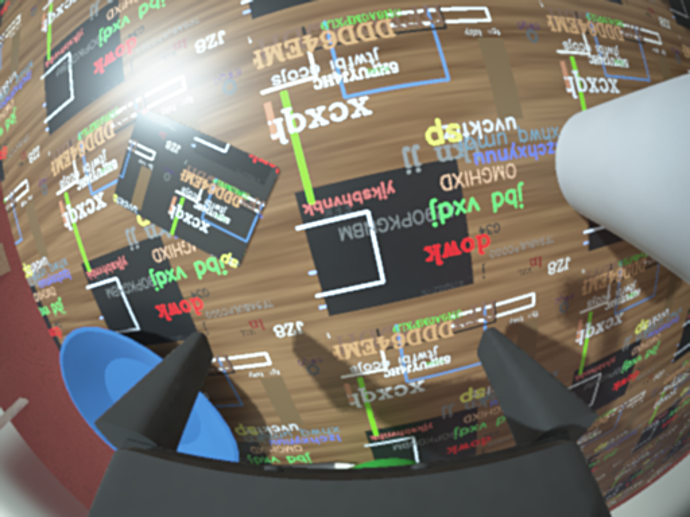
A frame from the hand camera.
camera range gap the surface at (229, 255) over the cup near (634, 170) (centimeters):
7.6
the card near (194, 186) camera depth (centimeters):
13.6
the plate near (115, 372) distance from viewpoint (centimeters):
17.2
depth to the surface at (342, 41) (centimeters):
11.6
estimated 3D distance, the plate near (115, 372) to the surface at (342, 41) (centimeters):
25.0
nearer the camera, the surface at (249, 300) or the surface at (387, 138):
surface at (387, 138)
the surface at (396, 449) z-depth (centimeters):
18.7
